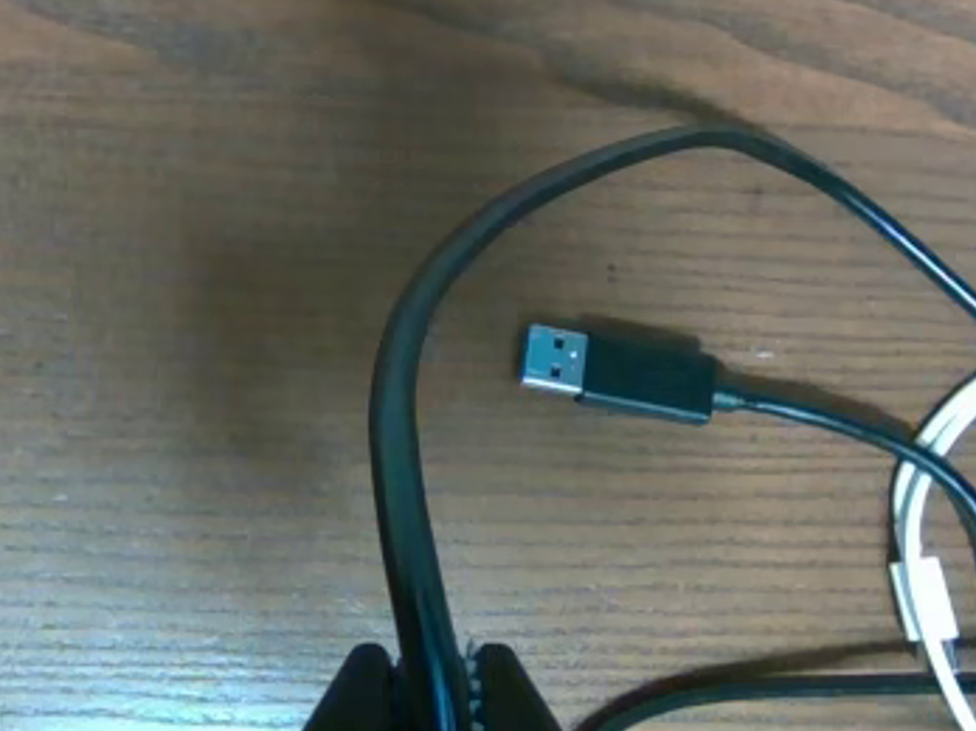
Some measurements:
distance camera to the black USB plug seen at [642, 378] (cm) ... 18.6
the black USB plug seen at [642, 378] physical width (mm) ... 14
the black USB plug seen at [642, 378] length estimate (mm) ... 40
